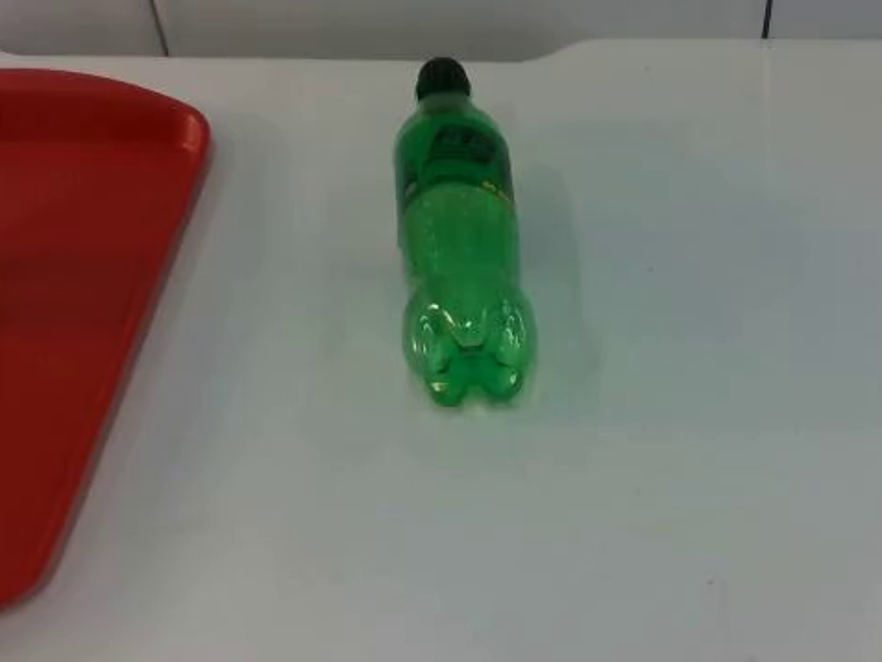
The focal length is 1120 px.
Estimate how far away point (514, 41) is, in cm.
74.1
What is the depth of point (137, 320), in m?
0.558
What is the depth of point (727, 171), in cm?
63.6
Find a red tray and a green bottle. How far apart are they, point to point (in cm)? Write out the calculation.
Red tray: at (65, 172), depth ~ 65.4 cm
Green bottle: at (468, 317), depth ~ 49.9 cm
Offset in the image plane ~ 26.0 cm
Depth offset = 65.4 - 49.9 = 15.5 cm
Total distance = sqrt(offset in the image plane**2 + depth offset**2) = sqrt(26.0**2 + 15.5**2) = 30.3 cm
